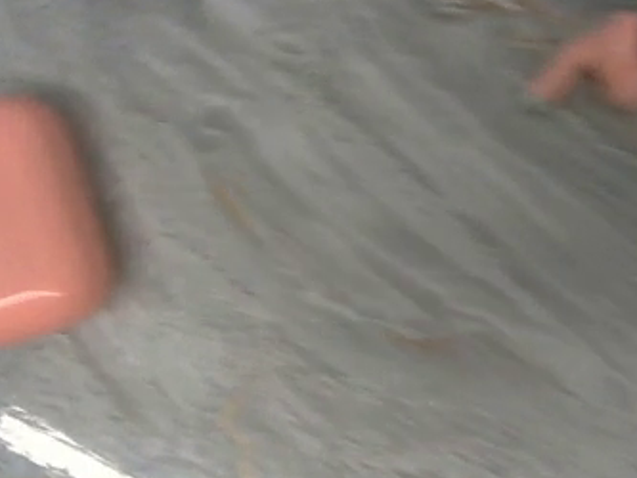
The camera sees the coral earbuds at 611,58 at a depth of 17.9 cm.
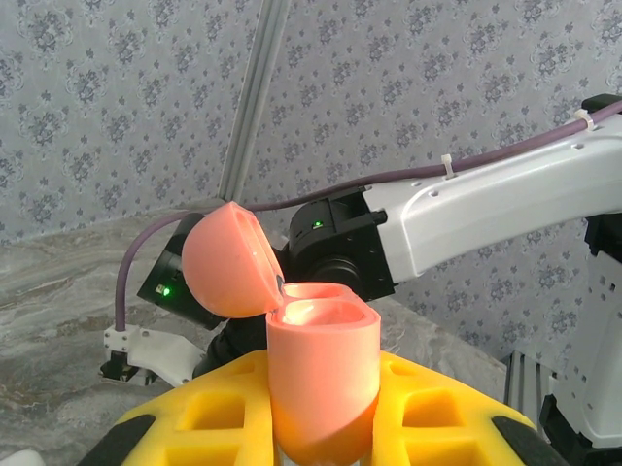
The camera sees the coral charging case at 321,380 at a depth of 6.0 cm.
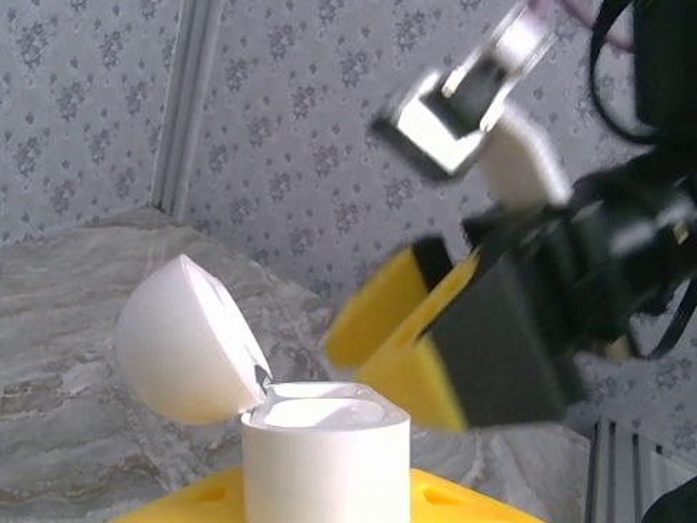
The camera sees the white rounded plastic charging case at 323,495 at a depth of 5.7 cm.
